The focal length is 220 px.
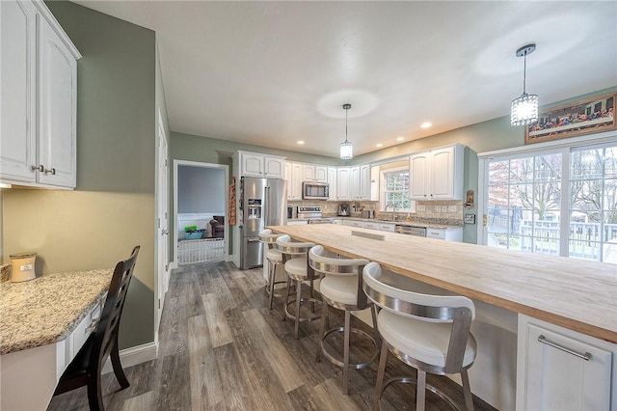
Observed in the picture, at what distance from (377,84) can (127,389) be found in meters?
3.38

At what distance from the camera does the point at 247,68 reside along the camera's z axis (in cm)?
214

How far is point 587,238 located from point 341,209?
430cm

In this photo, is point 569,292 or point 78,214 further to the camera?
point 78,214

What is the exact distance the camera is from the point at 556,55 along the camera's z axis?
1.86 meters

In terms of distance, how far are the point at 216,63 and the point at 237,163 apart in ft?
7.51

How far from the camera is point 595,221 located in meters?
2.51

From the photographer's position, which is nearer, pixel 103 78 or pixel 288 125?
pixel 103 78

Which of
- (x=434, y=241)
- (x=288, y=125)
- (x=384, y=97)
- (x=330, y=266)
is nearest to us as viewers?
(x=330, y=266)

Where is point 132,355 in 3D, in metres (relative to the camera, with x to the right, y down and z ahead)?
(-1.36, 1.16, 1.66)

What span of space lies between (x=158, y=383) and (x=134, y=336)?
42 cm

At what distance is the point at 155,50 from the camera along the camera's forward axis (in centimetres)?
174

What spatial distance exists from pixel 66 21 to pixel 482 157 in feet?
15.9

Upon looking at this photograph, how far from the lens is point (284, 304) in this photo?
244cm

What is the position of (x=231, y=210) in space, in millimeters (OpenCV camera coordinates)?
(-1584, 110, 4445)

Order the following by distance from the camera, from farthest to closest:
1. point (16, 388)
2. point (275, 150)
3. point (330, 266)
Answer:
point (275, 150) > point (330, 266) > point (16, 388)

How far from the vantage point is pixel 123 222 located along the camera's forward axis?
1.61 m

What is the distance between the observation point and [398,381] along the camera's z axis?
1.34 metres

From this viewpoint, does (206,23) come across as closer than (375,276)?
No

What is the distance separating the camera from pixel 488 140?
3.33 metres

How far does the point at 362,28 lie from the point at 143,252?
2.40 metres

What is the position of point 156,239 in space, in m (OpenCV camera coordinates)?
(-1.25, 0.28, 1.78)

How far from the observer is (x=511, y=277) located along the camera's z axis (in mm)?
1074
